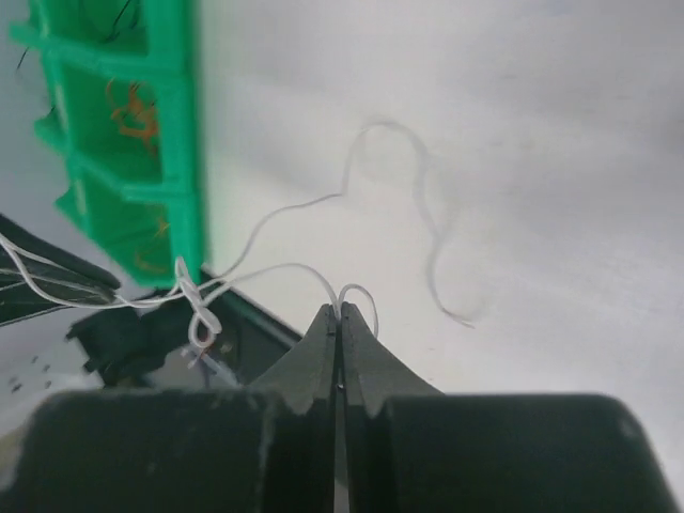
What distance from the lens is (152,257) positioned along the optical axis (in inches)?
20.23

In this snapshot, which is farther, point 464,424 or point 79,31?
point 79,31

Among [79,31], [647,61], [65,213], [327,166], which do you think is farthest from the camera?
[65,213]

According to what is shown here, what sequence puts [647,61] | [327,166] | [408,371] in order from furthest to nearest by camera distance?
[327,166]
[647,61]
[408,371]

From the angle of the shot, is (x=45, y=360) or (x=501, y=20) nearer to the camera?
(x=501, y=20)

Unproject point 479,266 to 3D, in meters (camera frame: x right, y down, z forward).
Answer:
(0.090, 0.003, 0.275)

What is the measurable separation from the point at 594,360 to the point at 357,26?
0.854 ft

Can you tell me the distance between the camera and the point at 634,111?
0.20 m

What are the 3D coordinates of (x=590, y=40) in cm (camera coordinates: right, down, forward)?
(11.9, -10.7, 19.8)

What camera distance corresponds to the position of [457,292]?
0.29 meters

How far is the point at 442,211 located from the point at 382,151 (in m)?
0.06

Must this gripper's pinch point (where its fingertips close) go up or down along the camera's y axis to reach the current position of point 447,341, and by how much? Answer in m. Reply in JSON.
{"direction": "down", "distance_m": 0.042}

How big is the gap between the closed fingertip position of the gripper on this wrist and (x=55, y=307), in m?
0.15

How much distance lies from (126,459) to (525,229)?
0.829ft

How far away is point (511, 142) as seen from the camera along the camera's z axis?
0.24 metres

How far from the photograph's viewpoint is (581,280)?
235 mm

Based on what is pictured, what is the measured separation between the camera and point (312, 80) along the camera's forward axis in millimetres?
319

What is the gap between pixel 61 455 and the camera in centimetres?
3.0

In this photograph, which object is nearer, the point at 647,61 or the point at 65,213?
the point at 647,61

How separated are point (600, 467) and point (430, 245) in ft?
0.89

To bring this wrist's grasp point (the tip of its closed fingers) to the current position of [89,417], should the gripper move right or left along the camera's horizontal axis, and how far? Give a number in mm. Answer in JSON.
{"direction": "left", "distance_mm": 18}

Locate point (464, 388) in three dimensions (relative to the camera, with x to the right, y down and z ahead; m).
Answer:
(0.092, 0.096, 0.315)

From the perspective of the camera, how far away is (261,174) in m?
0.40

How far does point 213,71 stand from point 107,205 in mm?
263

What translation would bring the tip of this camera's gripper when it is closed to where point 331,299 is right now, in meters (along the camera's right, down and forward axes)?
(-0.009, 0.017, 0.237)

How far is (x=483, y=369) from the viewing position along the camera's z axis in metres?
0.30

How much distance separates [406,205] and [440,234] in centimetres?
3.3
